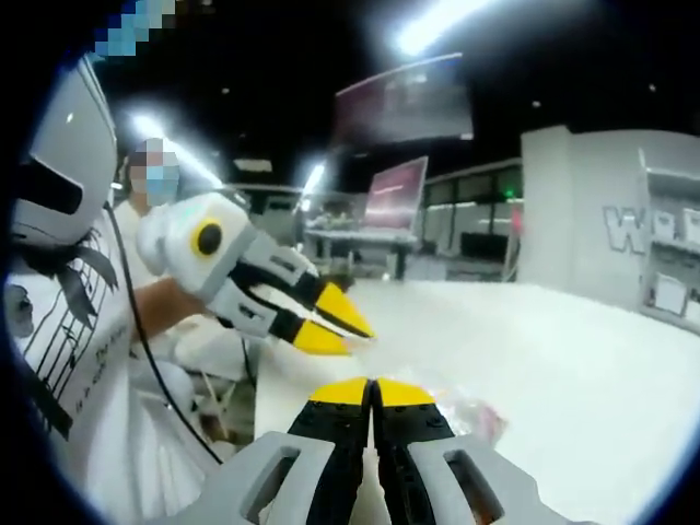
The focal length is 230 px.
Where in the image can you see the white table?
[591,361]

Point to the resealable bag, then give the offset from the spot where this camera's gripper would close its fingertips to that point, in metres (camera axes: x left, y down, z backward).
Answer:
(478, 418), offset (-0.069, 0.049, -0.001)

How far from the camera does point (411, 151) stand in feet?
2.173

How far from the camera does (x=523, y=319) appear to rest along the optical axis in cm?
38.9

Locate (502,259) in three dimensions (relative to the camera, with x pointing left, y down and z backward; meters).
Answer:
(-1.769, -0.174, -2.648)

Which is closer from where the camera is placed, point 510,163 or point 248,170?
point 510,163

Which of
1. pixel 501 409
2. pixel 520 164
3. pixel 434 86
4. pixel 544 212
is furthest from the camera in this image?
pixel 520 164

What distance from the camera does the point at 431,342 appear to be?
0.276 metres

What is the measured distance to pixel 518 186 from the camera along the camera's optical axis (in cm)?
280.7

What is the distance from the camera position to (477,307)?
465 mm

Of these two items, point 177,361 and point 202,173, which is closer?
point 177,361

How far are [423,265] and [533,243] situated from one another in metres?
1.403

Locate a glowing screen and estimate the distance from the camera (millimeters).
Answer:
(396, 195), 735 millimeters

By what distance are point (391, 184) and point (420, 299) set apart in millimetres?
463

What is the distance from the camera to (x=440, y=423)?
0.064 metres

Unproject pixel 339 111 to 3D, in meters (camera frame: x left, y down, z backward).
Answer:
(0.113, -0.690, -0.809)

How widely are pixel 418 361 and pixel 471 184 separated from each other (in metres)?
4.198

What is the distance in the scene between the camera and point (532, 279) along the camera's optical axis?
221.9 centimetres

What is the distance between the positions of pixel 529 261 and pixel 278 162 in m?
4.665

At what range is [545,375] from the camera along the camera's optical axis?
180 millimetres
